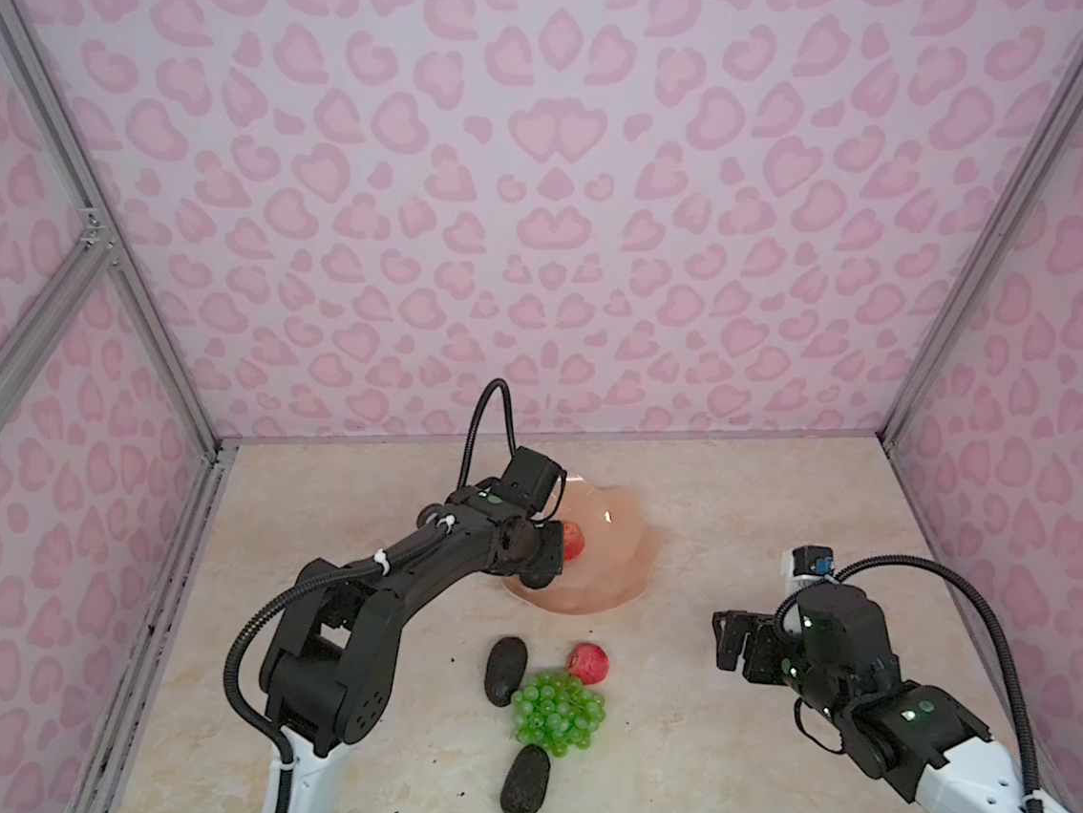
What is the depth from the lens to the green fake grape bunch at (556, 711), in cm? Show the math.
Physical size: about 9.6 cm
Opposite edges: (531, 743), (580, 679)
Size in the image = sqrt((580 - 531)^2 + (743 - 679)^2) = 81 px
Focal length: about 710 px
Depth = focal length * physical size / size in the image = 710 * 9.6 / 81 = 84.1 cm
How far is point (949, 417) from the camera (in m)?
1.12
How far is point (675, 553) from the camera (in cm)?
107.9
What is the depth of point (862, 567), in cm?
68.4
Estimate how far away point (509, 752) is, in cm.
88.0
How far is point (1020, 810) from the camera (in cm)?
49.4
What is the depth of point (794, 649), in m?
0.70
